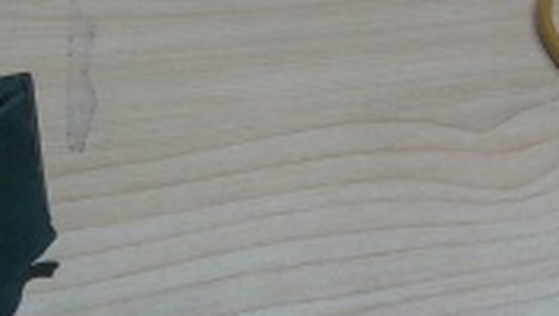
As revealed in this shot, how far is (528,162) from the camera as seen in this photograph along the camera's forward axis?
19.8cm

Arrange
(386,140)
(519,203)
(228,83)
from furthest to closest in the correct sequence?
(228,83)
(386,140)
(519,203)

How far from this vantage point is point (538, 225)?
0.591ft

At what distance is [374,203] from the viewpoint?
0.187 m

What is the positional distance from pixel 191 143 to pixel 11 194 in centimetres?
12.4

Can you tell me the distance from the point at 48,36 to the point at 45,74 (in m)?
0.025

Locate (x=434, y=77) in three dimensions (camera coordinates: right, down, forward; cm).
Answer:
(5.3, -2.7, 23.1)

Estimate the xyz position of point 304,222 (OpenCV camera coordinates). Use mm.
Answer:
(7, 17, 184)

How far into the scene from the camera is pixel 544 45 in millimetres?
242

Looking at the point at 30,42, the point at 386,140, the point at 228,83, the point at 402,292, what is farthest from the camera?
the point at 30,42

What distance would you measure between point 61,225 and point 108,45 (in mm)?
87

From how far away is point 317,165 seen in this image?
19.9 cm

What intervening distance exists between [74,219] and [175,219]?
0.088ft

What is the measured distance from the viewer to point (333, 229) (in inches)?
7.15

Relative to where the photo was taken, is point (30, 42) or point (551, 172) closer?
point (551, 172)

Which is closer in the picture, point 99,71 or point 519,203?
point 519,203

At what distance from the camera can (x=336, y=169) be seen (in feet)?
0.651

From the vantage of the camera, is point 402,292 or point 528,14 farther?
point 528,14

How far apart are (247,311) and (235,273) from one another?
0.037 feet

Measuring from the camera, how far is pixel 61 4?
0.890 feet

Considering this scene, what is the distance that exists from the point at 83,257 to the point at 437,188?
95 mm

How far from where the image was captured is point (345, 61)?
23.8 cm

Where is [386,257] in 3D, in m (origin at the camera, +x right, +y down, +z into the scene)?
(0.027, 0.025, 0.174)
